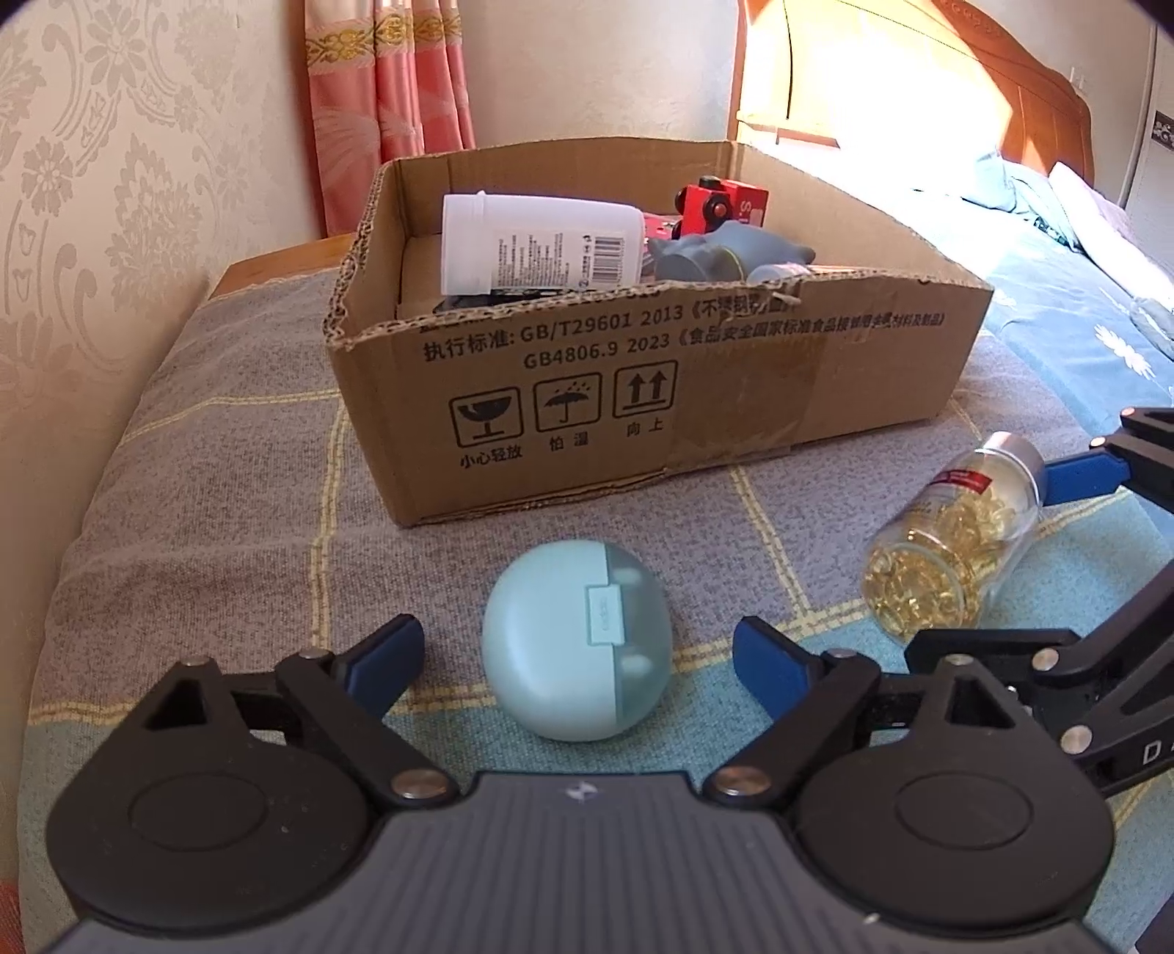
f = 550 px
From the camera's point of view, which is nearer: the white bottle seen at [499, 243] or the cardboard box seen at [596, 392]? the cardboard box
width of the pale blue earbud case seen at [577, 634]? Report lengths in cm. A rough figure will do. roughly 5 cm
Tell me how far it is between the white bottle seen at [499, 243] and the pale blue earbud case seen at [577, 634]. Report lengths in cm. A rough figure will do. roughly 15 cm
